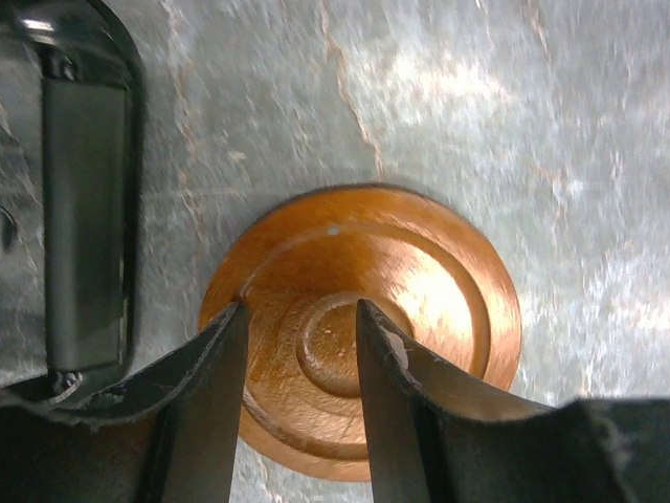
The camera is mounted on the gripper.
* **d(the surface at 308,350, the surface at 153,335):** 2.3 inches
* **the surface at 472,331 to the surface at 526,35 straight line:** 3.7 inches
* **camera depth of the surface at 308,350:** 6.2 inches
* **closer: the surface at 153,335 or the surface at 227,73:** the surface at 227,73
